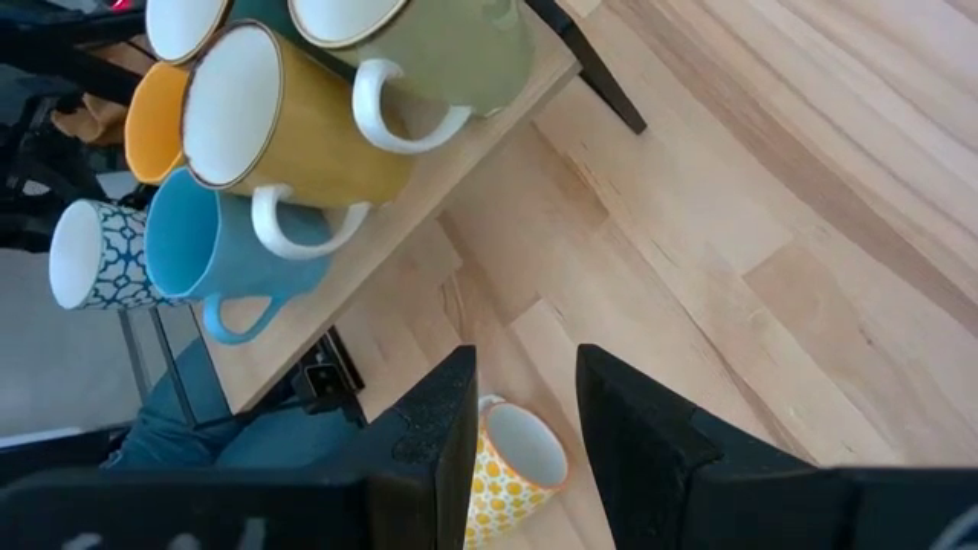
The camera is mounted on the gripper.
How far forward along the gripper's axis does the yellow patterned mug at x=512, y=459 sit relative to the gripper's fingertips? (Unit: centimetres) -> 22.5
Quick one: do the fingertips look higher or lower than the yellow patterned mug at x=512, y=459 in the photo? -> higher
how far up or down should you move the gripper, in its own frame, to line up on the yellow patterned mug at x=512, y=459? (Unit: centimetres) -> down by 22.2
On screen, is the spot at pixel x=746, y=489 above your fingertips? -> no
